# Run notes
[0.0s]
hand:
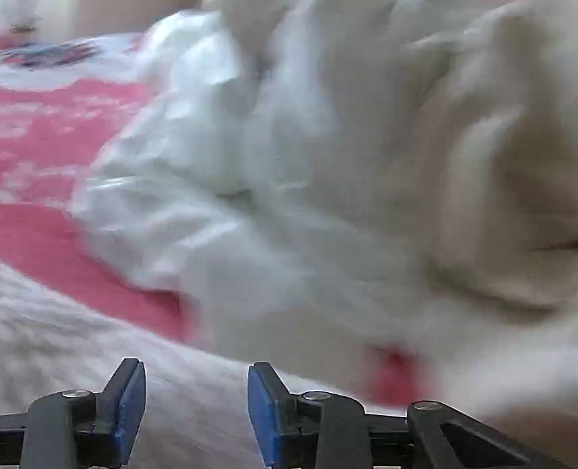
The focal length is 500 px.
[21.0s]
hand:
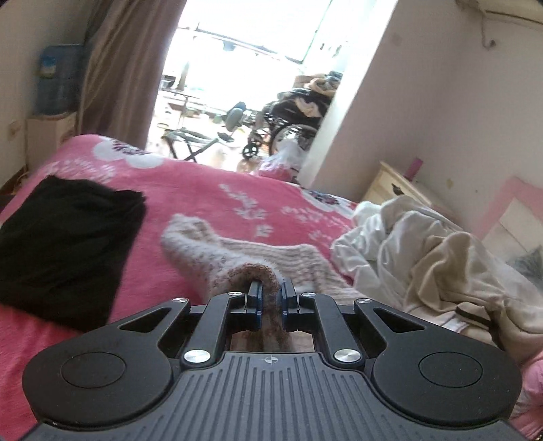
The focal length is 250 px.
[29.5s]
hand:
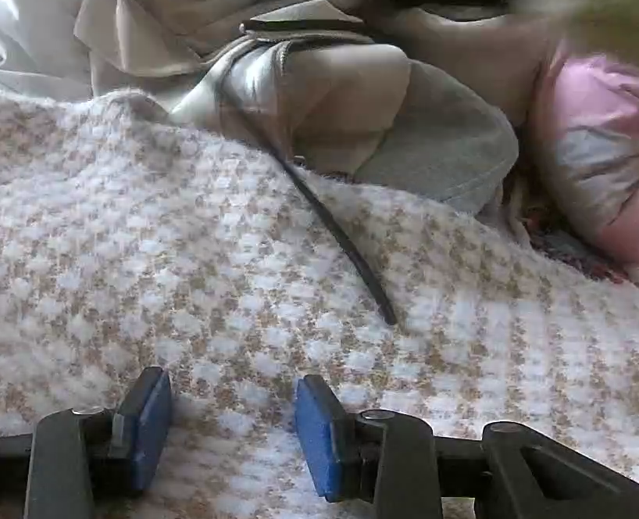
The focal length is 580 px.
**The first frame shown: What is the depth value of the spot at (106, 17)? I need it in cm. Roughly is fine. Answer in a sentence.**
The distance from the camera to the spot at (106, 17) is 130 cm.

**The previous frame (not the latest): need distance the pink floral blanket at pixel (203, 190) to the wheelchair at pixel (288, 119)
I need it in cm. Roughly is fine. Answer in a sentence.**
The distance from the pink floral blanket at pixel (203, 190) to the wheelchair at pixel (288, 119) is 149 cm.

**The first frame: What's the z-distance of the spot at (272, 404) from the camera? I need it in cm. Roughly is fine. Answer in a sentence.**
From where the picture was taken, the spot at (272, 404) is about 10 cm away.

